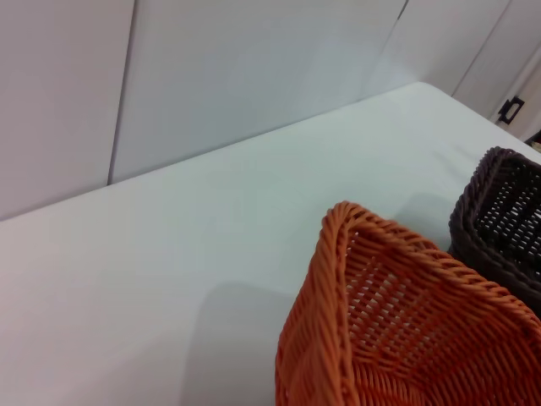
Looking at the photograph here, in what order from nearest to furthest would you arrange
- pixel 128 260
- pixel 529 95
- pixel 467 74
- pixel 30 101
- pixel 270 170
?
pixel 30 101 → pixel 128 260 → pixel 270 170 → pixel 467 74 → pixel 529 95

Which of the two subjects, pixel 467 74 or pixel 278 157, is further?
pixel 467 74

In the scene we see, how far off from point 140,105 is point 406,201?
1.094 ft

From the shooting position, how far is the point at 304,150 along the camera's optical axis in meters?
0.59

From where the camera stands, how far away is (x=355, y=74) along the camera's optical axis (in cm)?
63.5

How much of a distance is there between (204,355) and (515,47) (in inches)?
38.95

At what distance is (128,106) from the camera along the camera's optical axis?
1.305 feet

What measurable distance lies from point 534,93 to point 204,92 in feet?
4.02

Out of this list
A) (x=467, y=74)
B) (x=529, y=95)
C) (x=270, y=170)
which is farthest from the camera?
(x=529, y=95)

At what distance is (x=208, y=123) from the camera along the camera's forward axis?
491 mm

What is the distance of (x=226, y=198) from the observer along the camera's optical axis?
48.6 centimetres

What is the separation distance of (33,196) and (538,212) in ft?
1.77

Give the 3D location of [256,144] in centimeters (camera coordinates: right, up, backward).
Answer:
(-0.9, 6.7, -56.6)

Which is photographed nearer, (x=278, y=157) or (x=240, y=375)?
(x=240, y=375)

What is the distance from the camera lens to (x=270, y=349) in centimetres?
38.1

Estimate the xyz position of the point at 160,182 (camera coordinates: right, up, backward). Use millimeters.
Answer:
(-95, 21, -470)

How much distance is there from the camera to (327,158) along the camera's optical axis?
599 millimetres

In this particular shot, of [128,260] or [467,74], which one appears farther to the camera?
[467,74]

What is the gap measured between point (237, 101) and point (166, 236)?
0.15 meters

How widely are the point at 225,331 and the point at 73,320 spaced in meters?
0.10

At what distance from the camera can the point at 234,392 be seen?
0.35m

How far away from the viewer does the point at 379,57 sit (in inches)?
25.37

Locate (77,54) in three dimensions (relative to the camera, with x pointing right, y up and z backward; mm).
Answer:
(-120, 96, -332)
